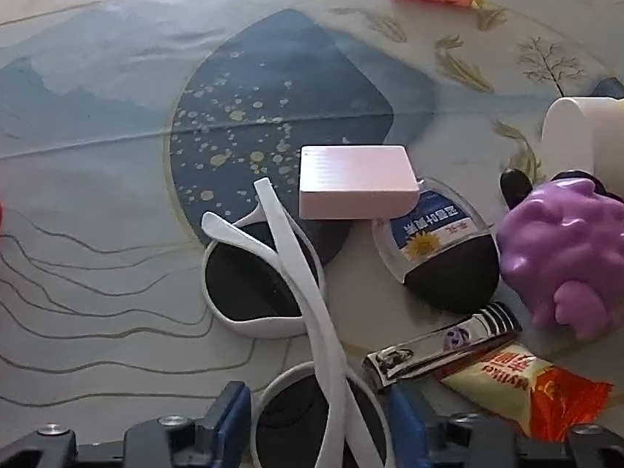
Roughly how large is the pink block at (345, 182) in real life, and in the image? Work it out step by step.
Real span ≈ 4.0 cm
Endpoints: (300, 182), (417, 182)
Span in pixels = 417 − 300 = 117 px
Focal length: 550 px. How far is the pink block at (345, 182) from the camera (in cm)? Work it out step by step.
Distance = focal length × real span / span in pixels = 550 × 4.0 / 117 = 18.8 cm
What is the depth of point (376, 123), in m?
0.236
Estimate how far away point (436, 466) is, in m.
0.096
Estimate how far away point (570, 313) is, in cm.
14.7
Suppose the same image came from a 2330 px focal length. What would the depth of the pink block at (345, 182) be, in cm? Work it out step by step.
Distance = focal length × real span / span in pixels = 2330 × 4.0 / 117 = 79.7 cm
